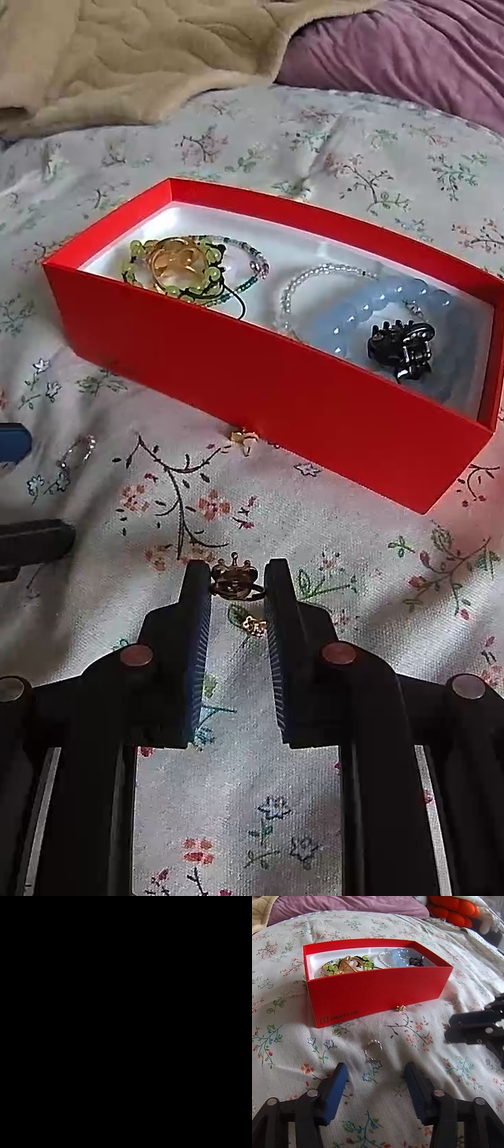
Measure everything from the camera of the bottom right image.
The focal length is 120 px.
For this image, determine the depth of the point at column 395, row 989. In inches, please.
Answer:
5.9 inches.
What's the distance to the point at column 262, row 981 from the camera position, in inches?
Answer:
6.6 inches.
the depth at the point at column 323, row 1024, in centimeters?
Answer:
13.8 centimeters.
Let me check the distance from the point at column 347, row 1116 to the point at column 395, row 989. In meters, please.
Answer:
0.128 meters.
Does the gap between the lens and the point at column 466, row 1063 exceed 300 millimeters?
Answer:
Nope.
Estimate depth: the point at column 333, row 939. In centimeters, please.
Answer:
27.1 centimeters.
